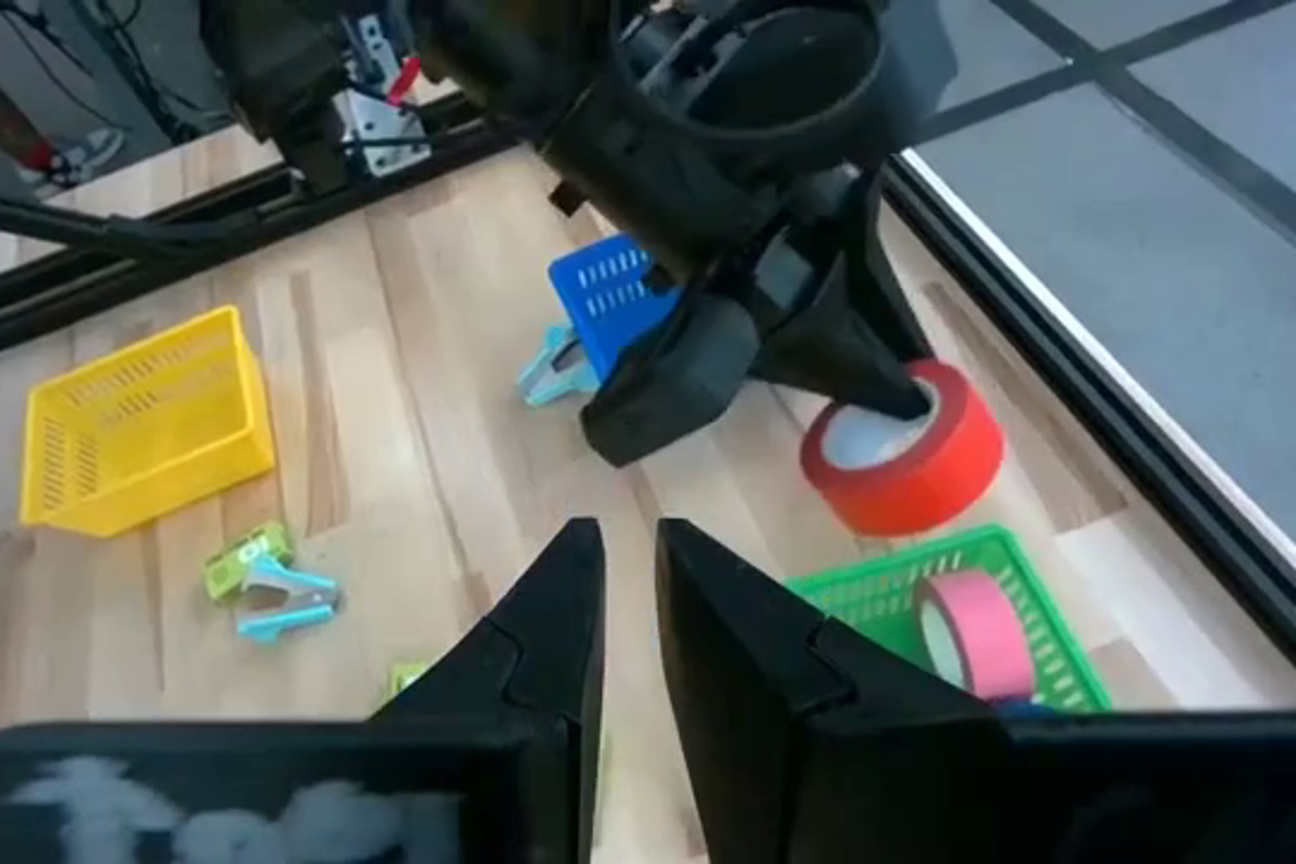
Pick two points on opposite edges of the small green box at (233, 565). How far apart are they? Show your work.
Physical size ~ 5.4 cm
Edge pixels: (204, 580), (288, 538)
Size in pixels = sqrt((288 - 204)**2 + (580 - 538)**2) = 94 px
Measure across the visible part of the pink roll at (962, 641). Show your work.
Physical size ~ 4.0 cm
Edge pixels: (929, 650), (1022, 627)
Size in pixels = sqrt((1022 - 929)**2 + (650 - 627)**2) = 96 px
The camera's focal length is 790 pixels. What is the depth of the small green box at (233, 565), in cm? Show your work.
Distance = focal length * physical size / size in pixels = 790 * 5.4 / 94 = 45.4 cm
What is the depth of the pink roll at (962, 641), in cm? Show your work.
Distance = focal length * physical size / size in pixels = 790 * 4.0 / 96 = 32.9 cm
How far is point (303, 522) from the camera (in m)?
0.49
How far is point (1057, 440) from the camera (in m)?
0.43
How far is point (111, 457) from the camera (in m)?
0.55
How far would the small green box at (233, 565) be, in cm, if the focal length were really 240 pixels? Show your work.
Distance = focal length * physical size / size in pixels = 240 * 5.4 / 94 = 13.8 cm
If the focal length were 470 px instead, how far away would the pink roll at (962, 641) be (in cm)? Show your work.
Distance = focal length * physical size / size in pixels = 470 * 4.0 / 96 = 19.6 cm
